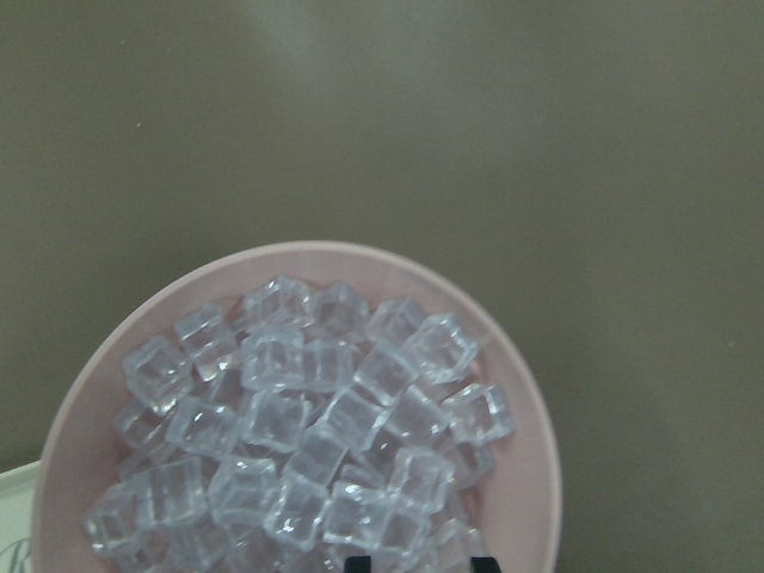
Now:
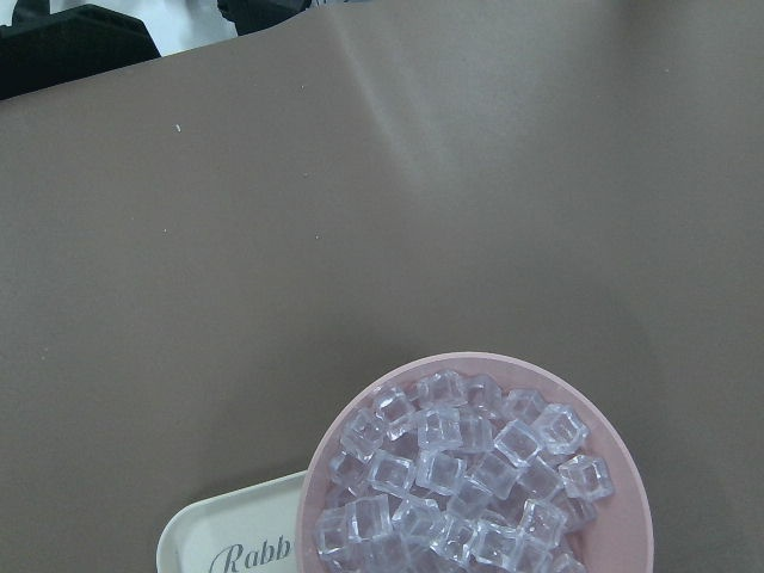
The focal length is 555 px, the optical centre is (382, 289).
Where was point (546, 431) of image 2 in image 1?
[422, 353]
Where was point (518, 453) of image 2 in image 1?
[386, 386]
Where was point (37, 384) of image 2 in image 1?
out of view
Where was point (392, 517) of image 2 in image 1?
[206, 489]
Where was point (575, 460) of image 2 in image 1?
[467, 391]
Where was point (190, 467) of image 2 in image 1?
out of view
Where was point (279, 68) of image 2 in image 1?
out of view
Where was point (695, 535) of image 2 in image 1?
[628, 479]
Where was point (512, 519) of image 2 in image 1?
[383, 479]
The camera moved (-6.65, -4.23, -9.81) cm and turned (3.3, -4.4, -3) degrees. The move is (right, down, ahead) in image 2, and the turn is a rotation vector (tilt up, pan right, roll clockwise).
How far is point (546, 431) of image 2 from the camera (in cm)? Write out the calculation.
Match in image 1: (422, 353)
Lens distortion: small
With the camera's turn undone = (422, 353) rotated by (-3.3, 4.4, 3) degrees = (461, 389)
Parallax in x = 461 - 546 = -85 px
Pixels from centre = 461 - 382 = 79 px
Depth = (focal length * move right - pixels from centre * move ahead) / parallax = (555 * (-6.65) - 79 * (-9.81)) / (-85) = (-3690.75 - (-774.99)) / (-85) = -2915.76 / (-85) = 34.3 cm
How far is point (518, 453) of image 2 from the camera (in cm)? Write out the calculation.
Match in image 1: (386, 386)
Lens distortion: small
With the camera's turn undone = (386, 386) rotated by (-3.3, 4.4, 3) degrees = (423, 421)
Parallax in x = 423 - 518 = -95 px
Pixels from centre = 423 - 382 = 41 px
Depth = (focal length * move right - pixels from centre * move ahead) / parallax = (555 * (-6.65) - 41 * (-9.81)) / (-95) = (-3690.75 - (-402.21)) / (-95) = -3288.54 / (-95) = 34.6 cm
